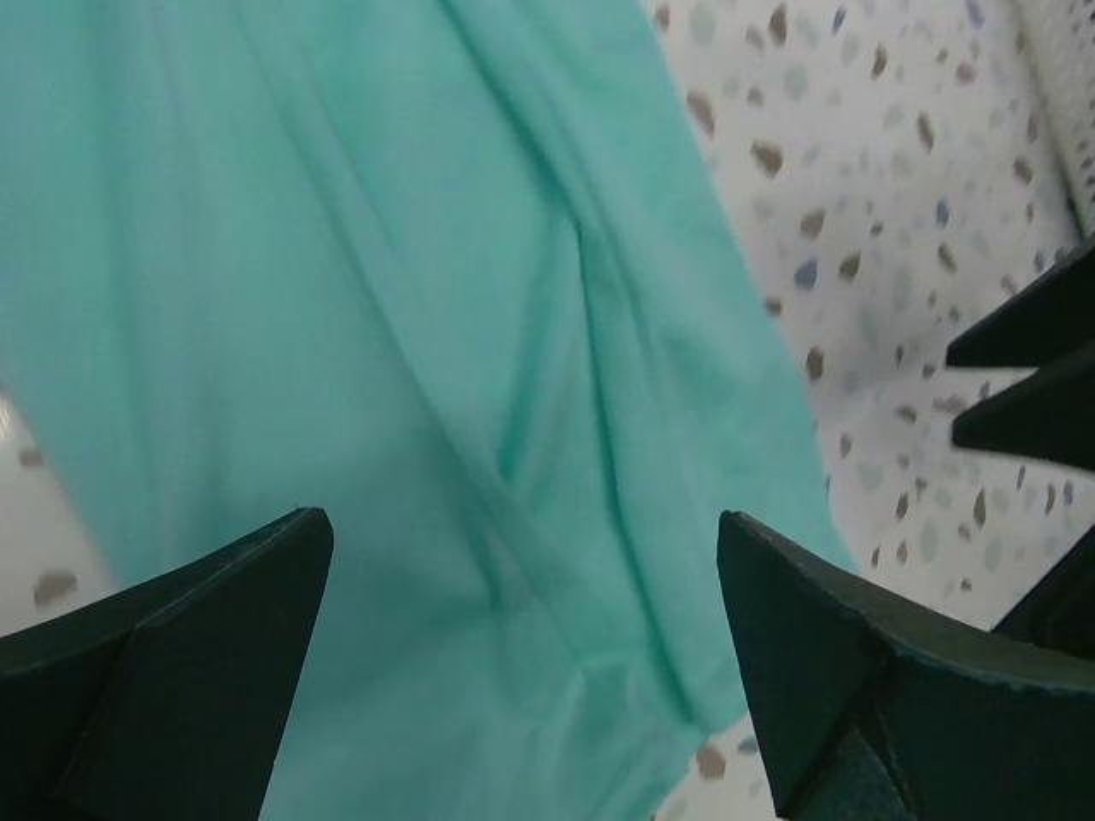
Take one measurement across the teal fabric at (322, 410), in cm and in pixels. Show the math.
Physical size ≈ 28.4 cm
Endpoints: (23, 410), (806, 410)
Size in pixels = 806 − 23 = 783 px
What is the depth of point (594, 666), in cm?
24.3
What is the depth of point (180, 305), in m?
0.188
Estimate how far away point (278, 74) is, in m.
0.206
